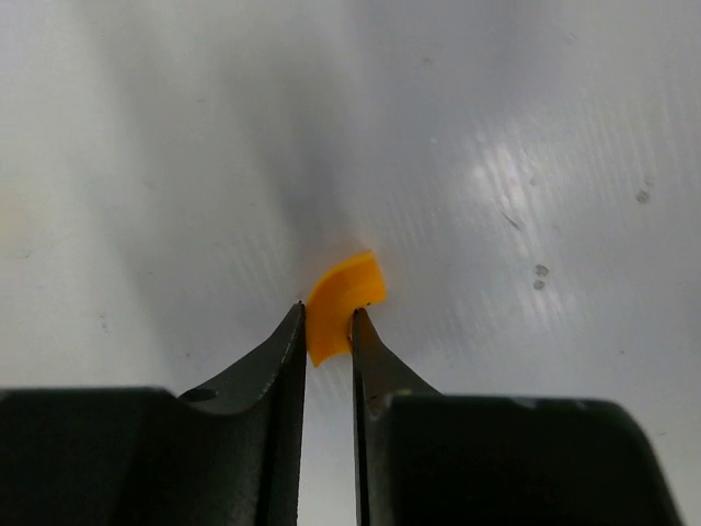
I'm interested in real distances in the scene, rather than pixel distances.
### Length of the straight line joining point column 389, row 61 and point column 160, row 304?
0.117 meters.

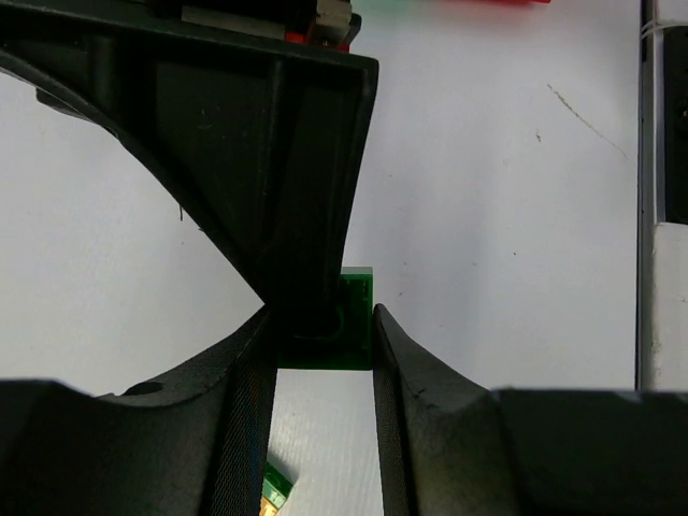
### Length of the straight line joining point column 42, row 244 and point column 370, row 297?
0.358 meters.

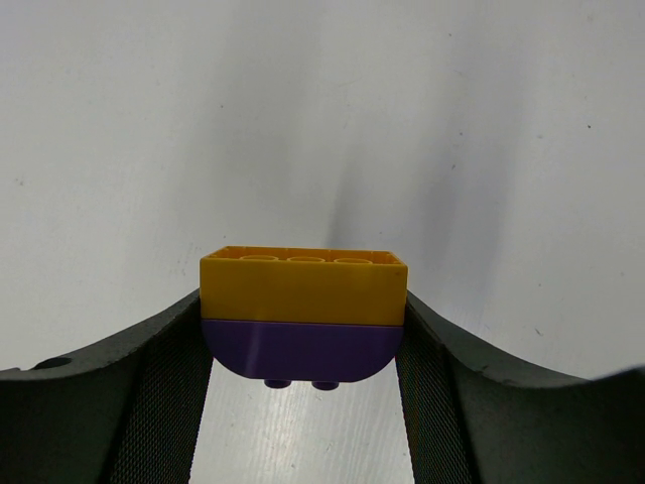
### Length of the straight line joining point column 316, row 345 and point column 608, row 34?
0.338 meters.

